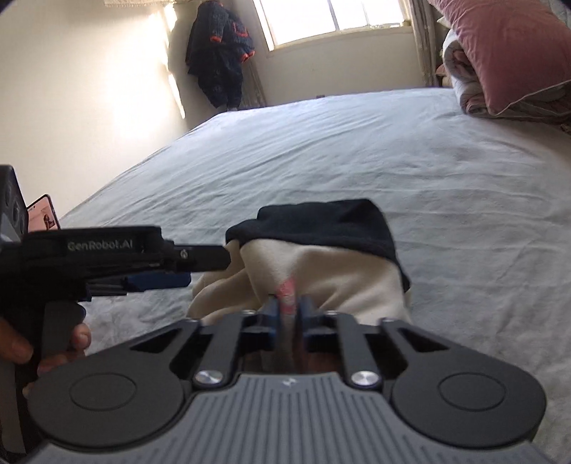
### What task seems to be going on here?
A piece of clothing on a bed seems to be being handled or folded with grippers.

### Tell me if pixel <172, 91> is beyond 3 meters from the camera. Return a boolean.
false

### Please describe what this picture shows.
A beige and black piece of clothing lies bunched on a grey bed, with black gripper parts in front, a hand holding a black device at the left, and a window behind.

### Find the distance between the dark jacket at pixel <221, 54> and pixel <330, 81>.
~1.05 meters

### I need the actual distance from pixel <502, 270> to pixel <95, 62>, not the on-screen one.
~2.39 meters

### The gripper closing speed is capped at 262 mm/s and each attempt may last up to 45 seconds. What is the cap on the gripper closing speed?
262 mm/s

### Pixel <330, 81> vs pixel <95, 62>: is the first one nearer the camera? Return a boolean.
false

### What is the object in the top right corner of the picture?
A pink pillow

